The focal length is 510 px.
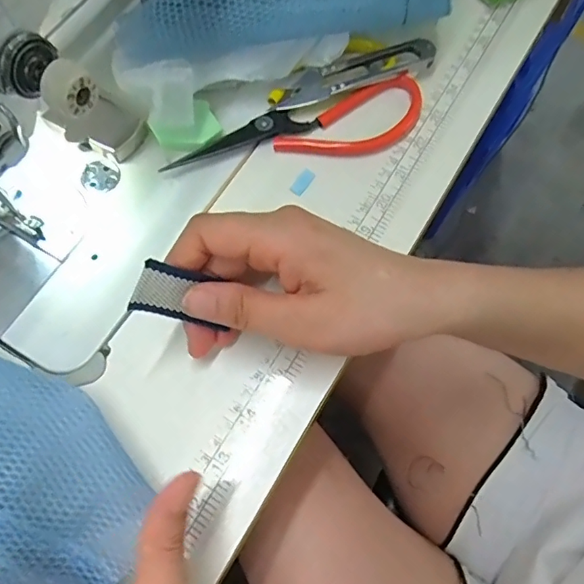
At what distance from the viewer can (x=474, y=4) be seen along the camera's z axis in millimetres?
372

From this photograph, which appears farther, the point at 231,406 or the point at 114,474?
the point at 231,406

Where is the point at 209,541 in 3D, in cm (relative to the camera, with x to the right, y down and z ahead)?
(-4.0, 12.1, 25.0)

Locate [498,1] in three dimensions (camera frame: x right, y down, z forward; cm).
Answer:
(14.6, -20.6, 36.4)

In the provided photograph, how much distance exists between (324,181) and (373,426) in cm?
26.5

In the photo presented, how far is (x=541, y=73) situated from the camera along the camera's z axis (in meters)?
0.715

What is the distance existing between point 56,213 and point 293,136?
15.7 cm

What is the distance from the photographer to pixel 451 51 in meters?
0.359

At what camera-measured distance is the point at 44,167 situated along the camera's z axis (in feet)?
1.086

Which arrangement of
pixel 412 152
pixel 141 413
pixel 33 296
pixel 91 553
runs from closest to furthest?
pixel 91 553
pixel 141 413
pixel 33 296
pixel 412 152

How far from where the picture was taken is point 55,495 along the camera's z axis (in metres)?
0.236

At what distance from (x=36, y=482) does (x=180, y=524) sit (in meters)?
0.082

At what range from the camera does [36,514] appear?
230mm

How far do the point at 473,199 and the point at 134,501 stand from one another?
977 mm

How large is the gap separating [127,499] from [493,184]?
0.992 meters

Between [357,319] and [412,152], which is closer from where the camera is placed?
[357,319]

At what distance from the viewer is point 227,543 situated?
0.249 metres

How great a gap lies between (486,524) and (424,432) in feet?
0.285

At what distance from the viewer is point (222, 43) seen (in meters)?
0.335

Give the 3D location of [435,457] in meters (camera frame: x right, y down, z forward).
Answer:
(0.126, 0.145, 0.452)

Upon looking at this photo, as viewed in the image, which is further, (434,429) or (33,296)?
(434,429)

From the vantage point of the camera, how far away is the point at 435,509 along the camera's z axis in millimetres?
453

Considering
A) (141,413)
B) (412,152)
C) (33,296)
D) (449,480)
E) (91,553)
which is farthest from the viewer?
(449,480)
